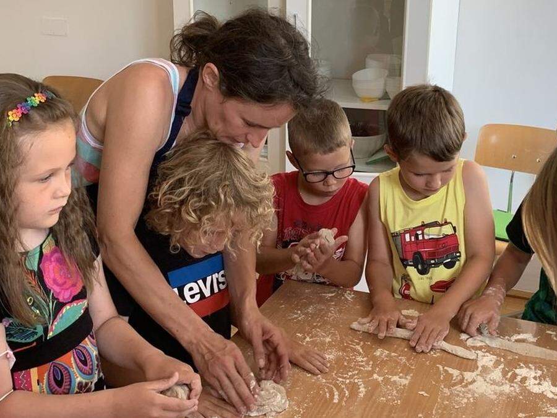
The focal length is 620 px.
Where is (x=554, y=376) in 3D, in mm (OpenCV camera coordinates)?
(543, 329, 1191)

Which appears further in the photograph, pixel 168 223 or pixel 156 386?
pixel 168 223

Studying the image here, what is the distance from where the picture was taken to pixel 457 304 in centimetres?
143

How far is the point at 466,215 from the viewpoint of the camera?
5.25ft

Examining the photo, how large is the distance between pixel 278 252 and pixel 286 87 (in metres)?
0.54

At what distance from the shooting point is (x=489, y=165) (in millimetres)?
2797

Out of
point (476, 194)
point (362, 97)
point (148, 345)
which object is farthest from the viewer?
point (362, 97)

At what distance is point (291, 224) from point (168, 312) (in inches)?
23.6

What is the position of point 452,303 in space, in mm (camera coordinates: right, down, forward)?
(408, 222, 1429)

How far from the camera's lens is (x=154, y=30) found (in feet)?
11.3

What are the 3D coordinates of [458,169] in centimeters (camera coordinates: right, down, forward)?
(49, -11, 165)

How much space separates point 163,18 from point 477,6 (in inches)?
65.4

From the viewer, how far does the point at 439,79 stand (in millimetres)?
2941

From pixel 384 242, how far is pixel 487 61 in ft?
6.01

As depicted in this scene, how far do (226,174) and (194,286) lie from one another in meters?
0.31

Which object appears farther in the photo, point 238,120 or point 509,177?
point 509,177

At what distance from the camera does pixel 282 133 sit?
2917 mm

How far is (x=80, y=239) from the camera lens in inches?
47.0

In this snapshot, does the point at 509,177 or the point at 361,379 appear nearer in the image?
the point at 361,379

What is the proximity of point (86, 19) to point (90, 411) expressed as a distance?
2.91 metres

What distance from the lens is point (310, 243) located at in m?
1.47

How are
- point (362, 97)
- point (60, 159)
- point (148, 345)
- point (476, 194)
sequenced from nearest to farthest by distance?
point (60, 159), point (148, 345), point (476, 194), point (362, 97)

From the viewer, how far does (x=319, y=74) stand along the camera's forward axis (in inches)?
54.4
